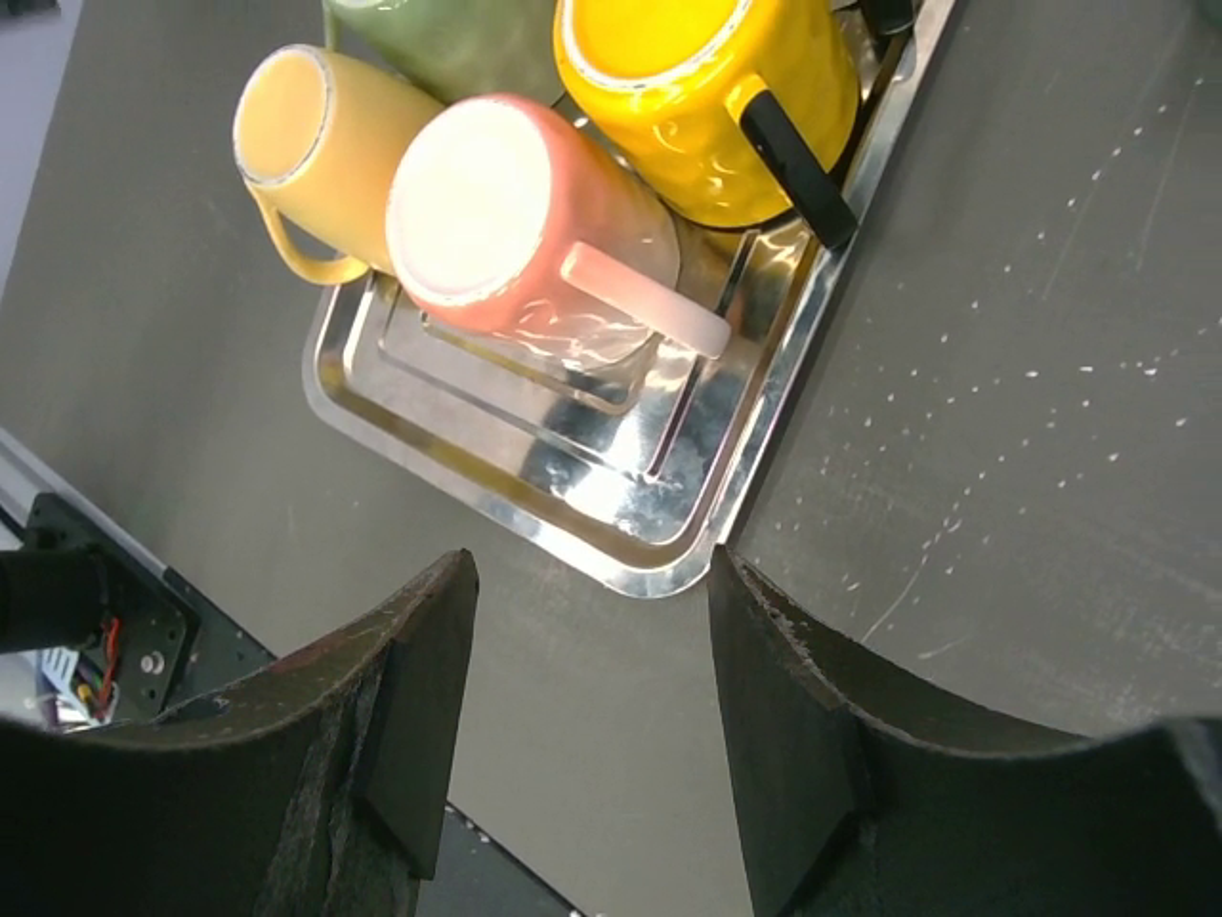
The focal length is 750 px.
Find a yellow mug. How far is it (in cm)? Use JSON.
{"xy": [325, 123], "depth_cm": 27.3}
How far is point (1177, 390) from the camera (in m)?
0.232
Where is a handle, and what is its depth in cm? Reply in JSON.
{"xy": [592, 272], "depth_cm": 24.5}
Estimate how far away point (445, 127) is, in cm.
26.1
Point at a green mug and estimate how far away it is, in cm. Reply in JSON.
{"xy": [461, 48], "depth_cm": 29.8}
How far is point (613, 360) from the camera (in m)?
0.318
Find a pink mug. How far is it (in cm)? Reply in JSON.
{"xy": [524, 239], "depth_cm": 24.2}
